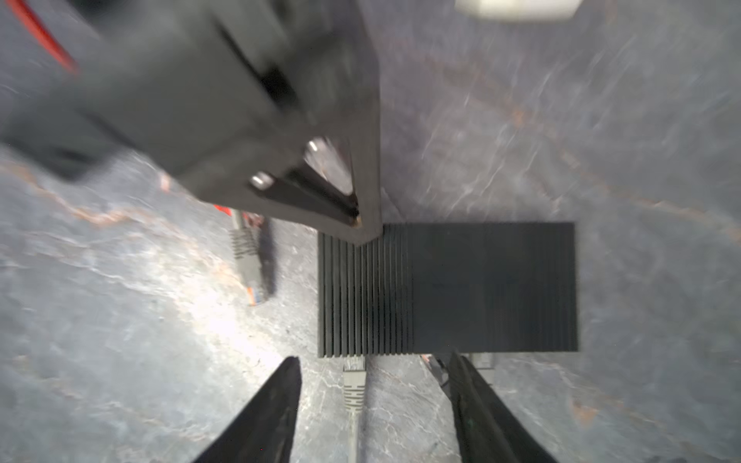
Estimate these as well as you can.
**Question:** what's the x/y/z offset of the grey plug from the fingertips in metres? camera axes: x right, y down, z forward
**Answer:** [-0.011, 0.037, 0.064]

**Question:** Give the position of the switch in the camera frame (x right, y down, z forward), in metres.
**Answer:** [0.040, 0.032, 0.138]

